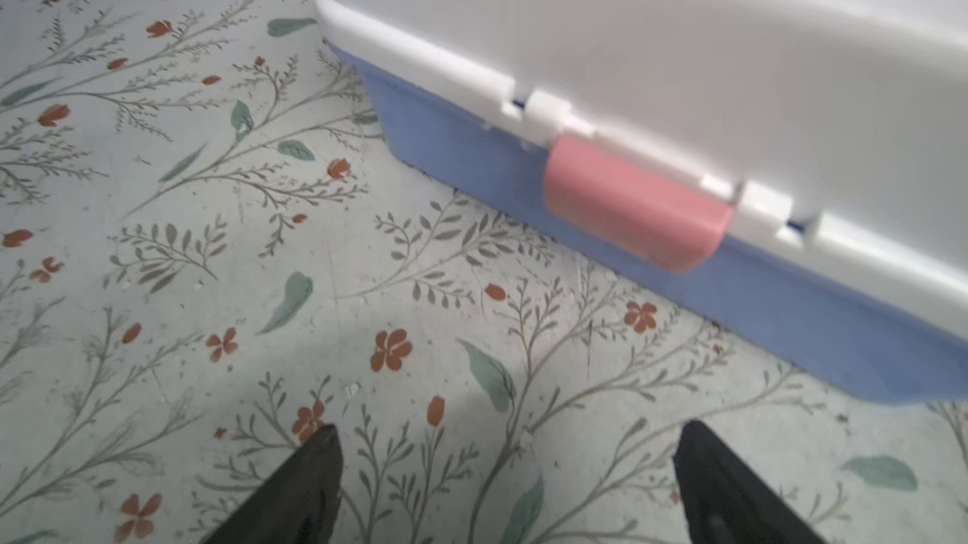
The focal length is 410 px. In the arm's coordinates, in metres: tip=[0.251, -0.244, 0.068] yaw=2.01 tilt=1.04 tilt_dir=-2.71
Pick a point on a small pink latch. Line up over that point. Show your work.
Small pink latch: at (619, 201)
Spot straight below the gripper: (505, 465)
Gap right in the image ≈ 0.030 m
Gap up in the image ≈ 0.051 m
Image right, in the arm's axes = (cos(yaw), sin(yaw)) = (cos(2.01), sin(2.01)) = (-0.425, 0.905)
Image up, in the arm's axes = (-sin(yaw), cos(yaw)) = (-0.905, -0.425)
Move = gap right · image right + gap up · image up = 0.030 · (-0.425, 0.905) + 0.051 · (-0.905, -0.425) = (-0.059, 0.005) m
Target = tip + move = (0.251, -0.244) + (-0.059, 0.005) = (0.192, -0.239) m
Length of the move = √((-0.059)² + 0.005²) = 0.059 m
Lined up already (within 0.02 m)? 0.059 ≥ 0.02, so no
